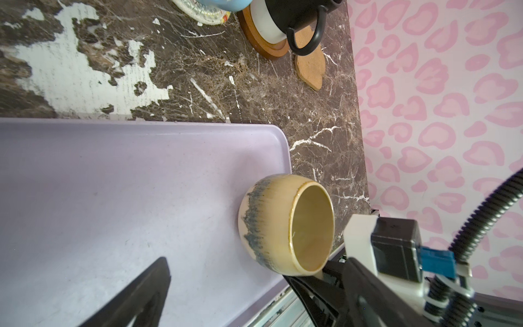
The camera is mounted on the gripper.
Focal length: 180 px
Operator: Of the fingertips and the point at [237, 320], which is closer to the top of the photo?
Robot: the fingertips
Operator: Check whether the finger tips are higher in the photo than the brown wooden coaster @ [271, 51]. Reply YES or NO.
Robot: NO
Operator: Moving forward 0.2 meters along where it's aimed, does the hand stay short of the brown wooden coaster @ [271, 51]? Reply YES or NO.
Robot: YES
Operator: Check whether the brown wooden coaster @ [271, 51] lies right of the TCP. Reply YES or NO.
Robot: YES
